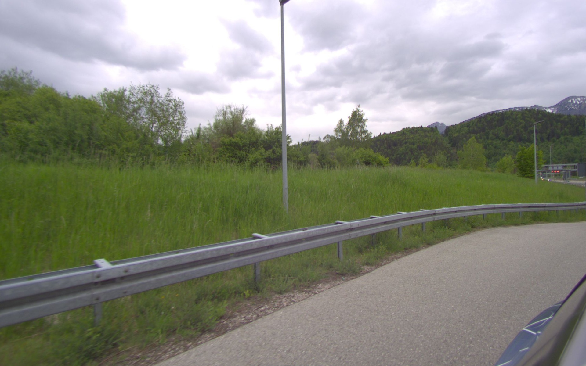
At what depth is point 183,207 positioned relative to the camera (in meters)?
6.64

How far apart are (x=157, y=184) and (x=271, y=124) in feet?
34.7

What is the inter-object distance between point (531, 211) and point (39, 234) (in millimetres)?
16393

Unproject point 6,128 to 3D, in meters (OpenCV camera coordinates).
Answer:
(-8.88, -1.53, 9.52)

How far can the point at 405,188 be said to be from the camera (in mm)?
13664

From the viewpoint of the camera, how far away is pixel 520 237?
319 inches

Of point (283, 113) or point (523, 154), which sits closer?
point (283, 113)

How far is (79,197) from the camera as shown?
5.76 metres

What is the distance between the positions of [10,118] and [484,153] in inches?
2785

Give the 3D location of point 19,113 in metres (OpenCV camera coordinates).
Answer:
(-10.87, -2.55, 12.21)

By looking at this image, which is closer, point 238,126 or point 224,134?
point 224,134

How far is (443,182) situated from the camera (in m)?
16.9

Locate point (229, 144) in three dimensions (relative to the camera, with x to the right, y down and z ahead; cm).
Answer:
(-304, -175, 1556)

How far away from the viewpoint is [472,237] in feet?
26.5

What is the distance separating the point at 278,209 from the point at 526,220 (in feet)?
32.4

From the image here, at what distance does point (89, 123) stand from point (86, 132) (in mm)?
380

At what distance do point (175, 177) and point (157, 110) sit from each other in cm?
796

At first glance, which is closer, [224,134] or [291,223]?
[291,223]

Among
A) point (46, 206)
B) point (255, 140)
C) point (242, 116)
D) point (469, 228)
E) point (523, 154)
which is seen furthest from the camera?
point (523, 154)

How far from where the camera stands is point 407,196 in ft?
40.2

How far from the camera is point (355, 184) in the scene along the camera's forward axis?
38.0ft

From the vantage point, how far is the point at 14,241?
4117mm

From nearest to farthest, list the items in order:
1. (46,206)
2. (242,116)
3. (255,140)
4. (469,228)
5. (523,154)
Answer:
(46,206), (469,228), (255,140), (242,116), (523,154)
